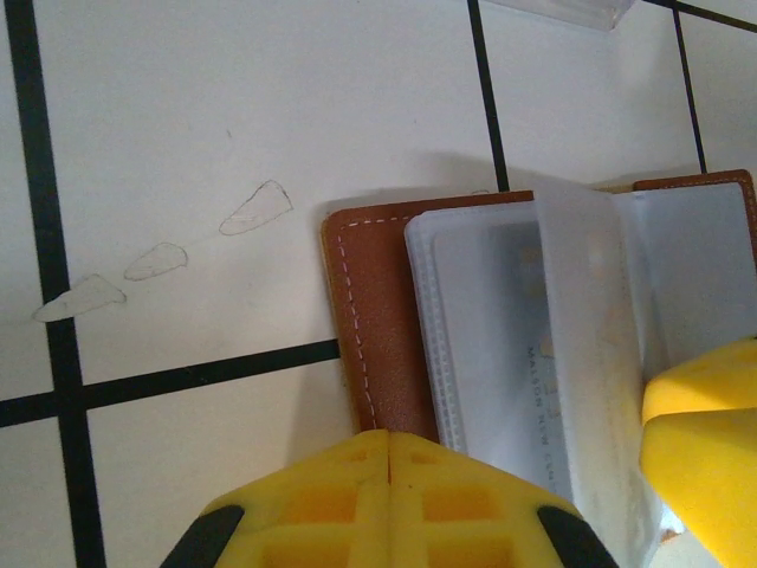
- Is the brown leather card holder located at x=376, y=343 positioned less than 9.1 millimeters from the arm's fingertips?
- No.
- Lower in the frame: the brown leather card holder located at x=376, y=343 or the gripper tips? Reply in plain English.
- The gripper tips are lower in the frame.
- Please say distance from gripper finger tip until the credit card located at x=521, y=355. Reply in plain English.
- Straight-line range from the fingertips to the credit card located at x=521, y=355: 1.5 inches.
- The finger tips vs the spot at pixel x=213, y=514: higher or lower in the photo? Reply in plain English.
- The finger tips are higher in the photo.
